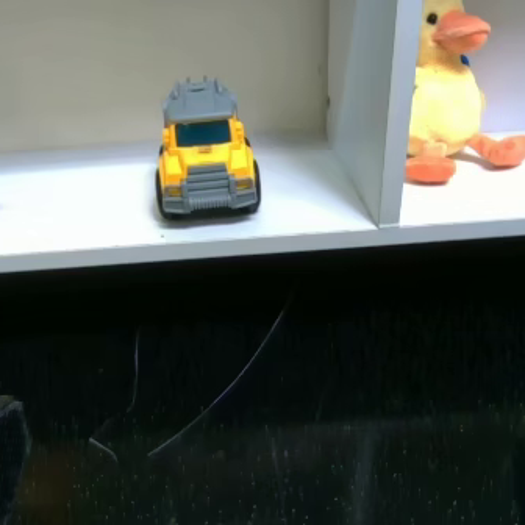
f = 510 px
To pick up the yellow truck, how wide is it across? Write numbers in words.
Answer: Fifty-five millimetres
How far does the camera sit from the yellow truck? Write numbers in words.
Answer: Two hundred ninety-nine millimetres
